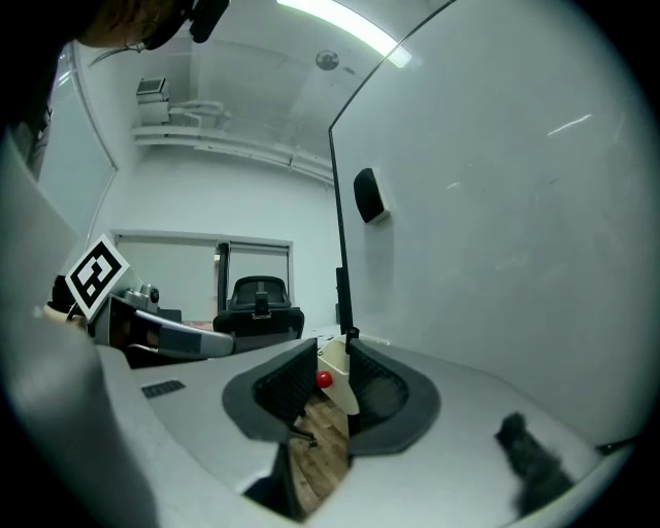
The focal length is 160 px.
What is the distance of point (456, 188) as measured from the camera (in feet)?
0.538

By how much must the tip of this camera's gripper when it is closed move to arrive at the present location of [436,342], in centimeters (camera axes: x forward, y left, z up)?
(7.7, -15.6, -5.9)

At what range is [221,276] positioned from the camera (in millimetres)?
1534

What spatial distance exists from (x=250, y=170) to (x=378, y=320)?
2.303 meters

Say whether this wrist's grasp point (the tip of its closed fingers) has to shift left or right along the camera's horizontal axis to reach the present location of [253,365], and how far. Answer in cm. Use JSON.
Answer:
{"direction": "left", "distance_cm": 2.7}

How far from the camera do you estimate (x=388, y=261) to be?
27.2 centimetres

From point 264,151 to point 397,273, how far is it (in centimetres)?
219.1

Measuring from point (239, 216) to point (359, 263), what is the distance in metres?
1.794

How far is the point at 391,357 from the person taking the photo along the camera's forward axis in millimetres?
75

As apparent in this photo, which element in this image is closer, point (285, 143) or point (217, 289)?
point (217, 289)

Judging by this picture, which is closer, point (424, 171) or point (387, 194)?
point (424, 171)

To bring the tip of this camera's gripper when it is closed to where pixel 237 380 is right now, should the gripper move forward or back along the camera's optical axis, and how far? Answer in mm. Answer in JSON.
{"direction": "back", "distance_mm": 64}

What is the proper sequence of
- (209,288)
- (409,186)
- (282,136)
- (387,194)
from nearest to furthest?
(409,186) < (387,194) < (209,288) < (282,136)

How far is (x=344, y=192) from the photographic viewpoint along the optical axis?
1.331ft

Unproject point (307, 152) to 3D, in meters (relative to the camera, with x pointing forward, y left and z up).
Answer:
(1.776, 0.323, 1.478)

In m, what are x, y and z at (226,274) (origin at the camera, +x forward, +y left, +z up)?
(1.565, 1.202, -0.118)

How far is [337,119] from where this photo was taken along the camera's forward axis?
1.502 feet

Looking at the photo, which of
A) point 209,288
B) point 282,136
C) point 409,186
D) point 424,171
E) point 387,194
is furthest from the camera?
point 282,136

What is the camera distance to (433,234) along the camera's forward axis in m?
0.198

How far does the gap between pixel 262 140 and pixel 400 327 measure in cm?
226.1

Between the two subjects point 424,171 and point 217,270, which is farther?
point 217,270

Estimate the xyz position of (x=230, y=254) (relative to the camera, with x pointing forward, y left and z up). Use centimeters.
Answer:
(162.3, 118.7, 11.9)

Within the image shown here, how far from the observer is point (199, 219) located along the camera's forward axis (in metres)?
1.369

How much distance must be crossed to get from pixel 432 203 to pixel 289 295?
6.155ft

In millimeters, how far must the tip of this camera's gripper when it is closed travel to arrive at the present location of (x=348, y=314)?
275

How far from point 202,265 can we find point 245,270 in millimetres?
501

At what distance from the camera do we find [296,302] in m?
1.801
